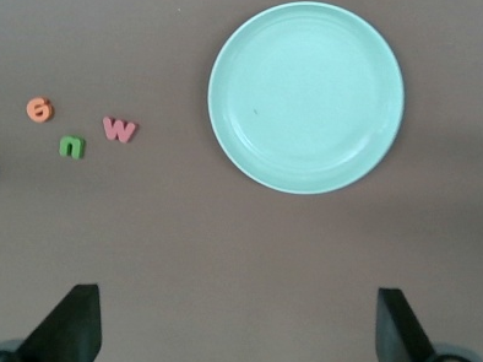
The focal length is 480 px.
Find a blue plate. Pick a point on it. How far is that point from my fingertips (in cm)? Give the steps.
Where the fingertips would meet: at (242, 298), depth ≈ 16.4 cm
Blue plate: at (308, 92), depth ≈ 50.5 cm
Ahead = object depth - fingertip depth = 50.5 - 16.4 = 34.1 cm
Right of the fingertips ≈ 4.7 cm
Down from the fingertips ≈ -9.5 cm
Distance = sqrt(ahead^2 + right^2 + down^2) = sqrt(34.1^2 + 4.7^2 + (-9.5)^2) = 35.7 cm
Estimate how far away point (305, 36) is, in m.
0.49
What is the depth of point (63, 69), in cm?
52.0
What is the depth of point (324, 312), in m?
0.57
